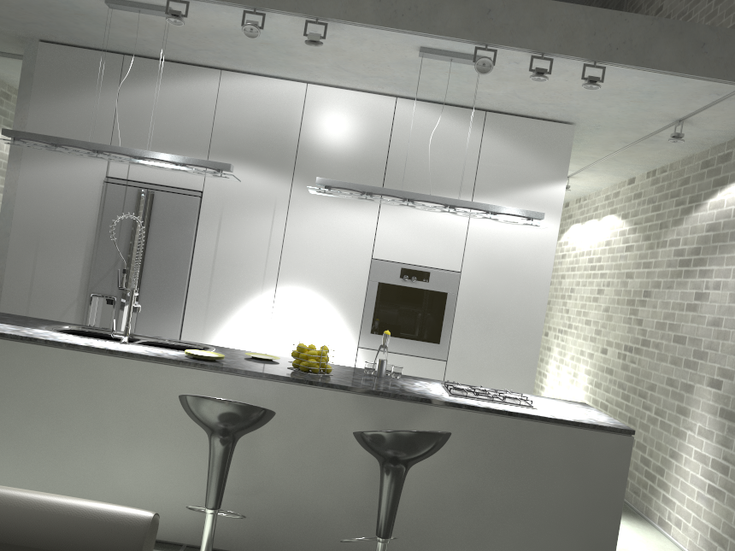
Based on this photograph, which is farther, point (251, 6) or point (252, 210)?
point (252, 210)

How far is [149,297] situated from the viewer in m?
5.83

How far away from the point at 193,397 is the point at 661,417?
4.21 metres

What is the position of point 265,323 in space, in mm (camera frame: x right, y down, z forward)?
(-793, 372, 5876)

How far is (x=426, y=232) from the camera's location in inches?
232

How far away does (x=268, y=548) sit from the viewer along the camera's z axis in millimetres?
3971

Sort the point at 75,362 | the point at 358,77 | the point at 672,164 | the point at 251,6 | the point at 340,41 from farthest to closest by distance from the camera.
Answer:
the point at 672,164 > the point at 358,77 > the point at 340,41 > the point at 251,6 > the point at 75,362

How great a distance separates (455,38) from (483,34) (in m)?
0.16

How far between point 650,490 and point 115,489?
421 cm

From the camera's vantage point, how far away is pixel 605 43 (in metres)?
4.40

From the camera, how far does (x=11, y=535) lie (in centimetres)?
228

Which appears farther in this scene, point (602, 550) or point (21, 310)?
point (21, 310)

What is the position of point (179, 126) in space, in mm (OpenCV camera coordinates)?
(-1457, -1149, 5882)

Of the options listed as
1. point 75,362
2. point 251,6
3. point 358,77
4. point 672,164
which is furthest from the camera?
point 672,164

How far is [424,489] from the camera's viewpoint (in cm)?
398

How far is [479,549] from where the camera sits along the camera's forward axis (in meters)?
3.98

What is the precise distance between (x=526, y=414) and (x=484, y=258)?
2095 mm

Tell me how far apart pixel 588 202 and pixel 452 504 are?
19.8 feet

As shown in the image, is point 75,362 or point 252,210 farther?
point 252,210

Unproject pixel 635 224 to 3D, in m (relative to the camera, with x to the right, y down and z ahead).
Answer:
(2.61, -0.50, 7.42)

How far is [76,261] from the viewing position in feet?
19.3

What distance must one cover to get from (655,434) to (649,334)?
3.01 feet

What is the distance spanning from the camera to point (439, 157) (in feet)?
19.3
